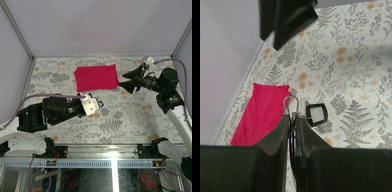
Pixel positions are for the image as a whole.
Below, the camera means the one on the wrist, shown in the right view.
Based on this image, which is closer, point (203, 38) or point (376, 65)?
point (376, 65)

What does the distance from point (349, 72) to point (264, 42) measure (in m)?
0.532

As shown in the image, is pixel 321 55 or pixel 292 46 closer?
pixel 321 55

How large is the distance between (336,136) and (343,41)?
378 millimetres

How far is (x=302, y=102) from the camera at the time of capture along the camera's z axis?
0.604 meters

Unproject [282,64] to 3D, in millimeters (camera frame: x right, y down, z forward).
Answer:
(-61, -146, 735)

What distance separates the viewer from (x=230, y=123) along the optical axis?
753mm

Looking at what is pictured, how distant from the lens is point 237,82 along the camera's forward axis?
2.713 ft

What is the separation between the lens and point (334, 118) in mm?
520

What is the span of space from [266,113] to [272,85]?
144mm

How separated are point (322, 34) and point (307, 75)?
0.678ft

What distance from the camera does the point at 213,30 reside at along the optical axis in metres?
0.678

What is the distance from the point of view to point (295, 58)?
0.712m

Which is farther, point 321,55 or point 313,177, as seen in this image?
point 321,55

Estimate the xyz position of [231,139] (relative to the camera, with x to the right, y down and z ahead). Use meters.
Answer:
(-0.278, 0.190, 0.668)

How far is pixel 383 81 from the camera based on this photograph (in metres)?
0.490

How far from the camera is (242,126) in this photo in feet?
2.218
